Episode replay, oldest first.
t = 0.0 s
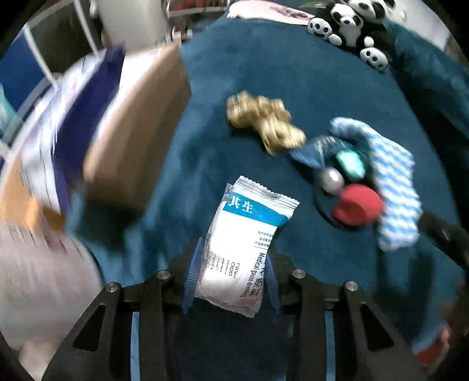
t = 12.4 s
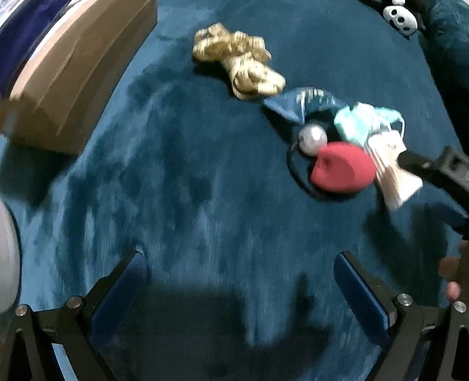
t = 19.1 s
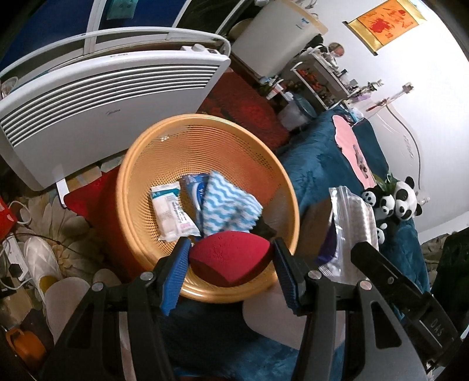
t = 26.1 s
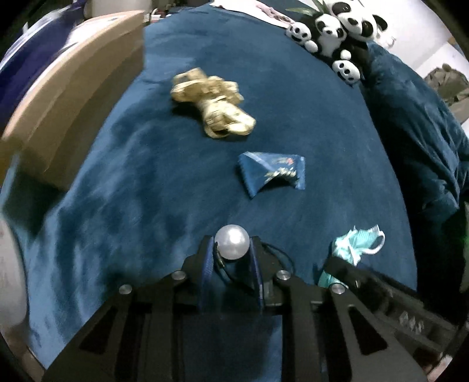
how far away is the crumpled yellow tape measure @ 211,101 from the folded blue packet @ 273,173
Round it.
8 cm
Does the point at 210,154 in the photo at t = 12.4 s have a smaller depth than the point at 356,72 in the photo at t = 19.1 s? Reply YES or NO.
YES
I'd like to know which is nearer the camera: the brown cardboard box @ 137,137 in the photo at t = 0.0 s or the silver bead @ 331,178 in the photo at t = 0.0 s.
The brown cardboard box
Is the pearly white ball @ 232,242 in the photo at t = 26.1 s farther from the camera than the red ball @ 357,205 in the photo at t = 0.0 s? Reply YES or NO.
NO
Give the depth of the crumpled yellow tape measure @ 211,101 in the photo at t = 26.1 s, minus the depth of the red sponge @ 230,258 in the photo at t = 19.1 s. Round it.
3 cm
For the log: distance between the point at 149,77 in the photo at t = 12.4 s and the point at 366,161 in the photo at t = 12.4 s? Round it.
18 cm
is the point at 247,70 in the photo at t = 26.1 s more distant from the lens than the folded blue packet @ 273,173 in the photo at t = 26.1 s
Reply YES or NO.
YES
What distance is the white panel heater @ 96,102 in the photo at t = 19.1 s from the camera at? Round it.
31 cm
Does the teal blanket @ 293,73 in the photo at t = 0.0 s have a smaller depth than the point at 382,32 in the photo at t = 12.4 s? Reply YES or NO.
YES
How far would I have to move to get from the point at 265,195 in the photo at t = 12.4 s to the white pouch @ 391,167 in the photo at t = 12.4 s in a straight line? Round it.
13 cm
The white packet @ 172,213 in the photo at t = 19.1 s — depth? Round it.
26 cm
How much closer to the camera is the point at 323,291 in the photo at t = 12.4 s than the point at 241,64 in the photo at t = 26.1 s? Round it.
7 cm
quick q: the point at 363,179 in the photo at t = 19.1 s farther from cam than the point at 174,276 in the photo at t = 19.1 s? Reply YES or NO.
YES
